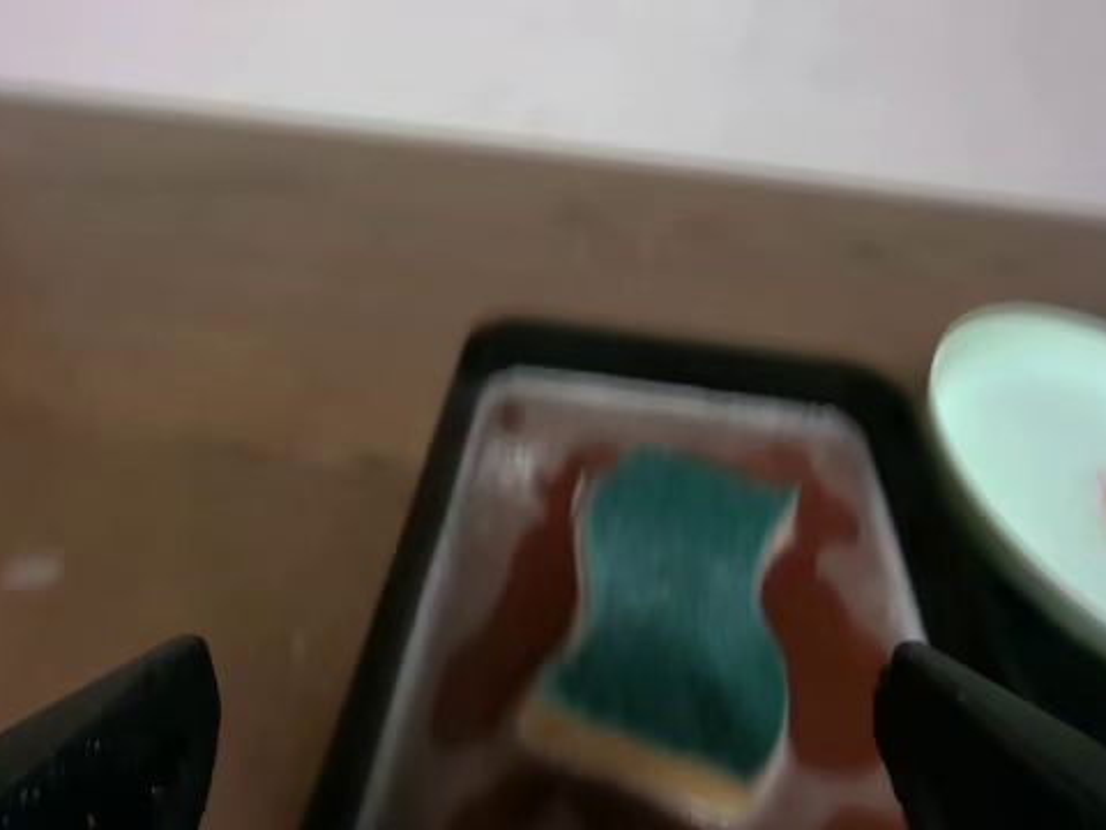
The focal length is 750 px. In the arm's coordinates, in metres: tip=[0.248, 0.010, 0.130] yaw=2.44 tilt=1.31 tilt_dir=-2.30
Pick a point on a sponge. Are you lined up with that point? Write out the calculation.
Sponge: pixel (671, 605)
Where the gripper would land if lowered vertically: below the image
Error right in the image ≈ 0.050 m
Error up in the image ≈ 0.092 m
Image right, in the arm's axes = (cos(yaw), sin(yaw)) = (cos(2.44), sin(2.44)) = (-0.764, 0.645)
Image up, in the arm's axes = (-sin(yaw), cos(yaw)) = (-0.645, -0.764)
Move = error right × image right + error up × image up = 0.050 × (-0.764, 0.645) + 0.092 × (-0.645, -0.764) = (-0.098, -0.038) m
New position = tip + move = (0.248, 0.010) + (-0.098, -0.038) = (0.150, -0.028) m
Distance to move = √((-0.098)² + (-0.038)²) = 0.105 m
Lined up (within 0.02 m)? 0.105 ≥ 0.02, so no
